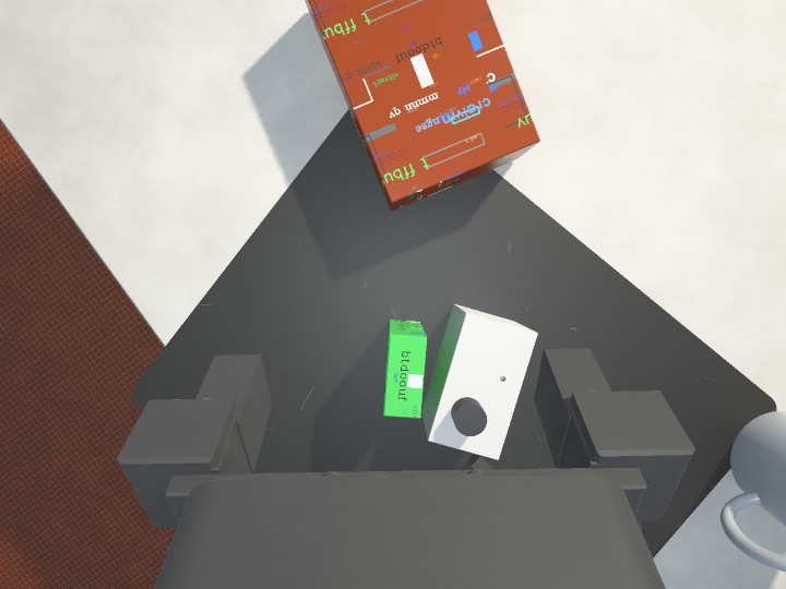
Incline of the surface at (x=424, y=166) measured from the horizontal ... 0°
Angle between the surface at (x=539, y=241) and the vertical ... 90°
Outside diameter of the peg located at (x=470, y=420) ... 0.022 metres
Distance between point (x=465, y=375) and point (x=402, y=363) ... 0.047 metres
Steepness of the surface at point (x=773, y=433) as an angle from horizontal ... 85°
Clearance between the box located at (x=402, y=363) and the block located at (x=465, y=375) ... 0.011 metres
